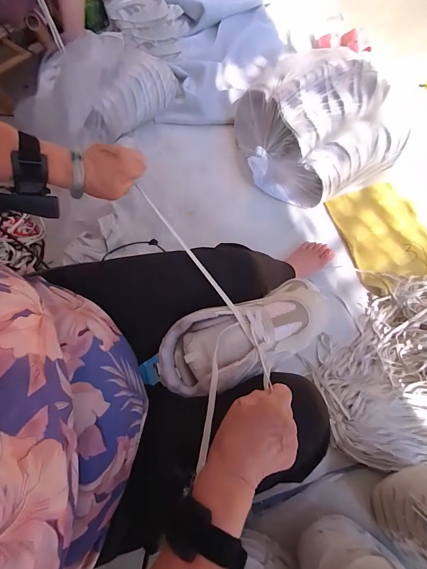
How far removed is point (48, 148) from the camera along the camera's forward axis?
1.171ft

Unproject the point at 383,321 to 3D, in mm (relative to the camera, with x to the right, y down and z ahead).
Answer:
(436, 95, 784)

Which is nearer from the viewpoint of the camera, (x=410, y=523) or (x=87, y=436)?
(x=87, y=436)

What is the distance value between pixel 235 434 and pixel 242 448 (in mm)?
14

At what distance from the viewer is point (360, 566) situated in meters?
0.426

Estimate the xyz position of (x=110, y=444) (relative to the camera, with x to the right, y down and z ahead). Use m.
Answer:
(-0.100, 0.154, 0.284)

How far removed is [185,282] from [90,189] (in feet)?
0.809

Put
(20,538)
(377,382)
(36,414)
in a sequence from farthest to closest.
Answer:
(377,382), (36,414), (20,538)

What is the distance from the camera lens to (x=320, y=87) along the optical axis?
2.639ft

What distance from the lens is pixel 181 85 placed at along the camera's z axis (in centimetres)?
102.5

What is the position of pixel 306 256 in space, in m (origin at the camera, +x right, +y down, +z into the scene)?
(0.254, -0.078, 0.828)

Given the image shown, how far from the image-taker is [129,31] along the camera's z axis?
1.080 m

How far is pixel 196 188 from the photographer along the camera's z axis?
3.152 ft

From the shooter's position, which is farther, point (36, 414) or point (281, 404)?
point (281, 404)

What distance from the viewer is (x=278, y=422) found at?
291 mm

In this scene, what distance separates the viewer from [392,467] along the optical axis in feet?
2.168

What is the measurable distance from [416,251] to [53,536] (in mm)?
986

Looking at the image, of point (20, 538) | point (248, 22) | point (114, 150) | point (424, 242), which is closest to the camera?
point (20, 538)

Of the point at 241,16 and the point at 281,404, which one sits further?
the point at 241,16

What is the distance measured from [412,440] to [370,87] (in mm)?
881

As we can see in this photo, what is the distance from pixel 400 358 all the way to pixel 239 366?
0.564 m

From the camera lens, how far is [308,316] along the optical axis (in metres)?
0.403

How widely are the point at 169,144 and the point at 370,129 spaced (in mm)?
614
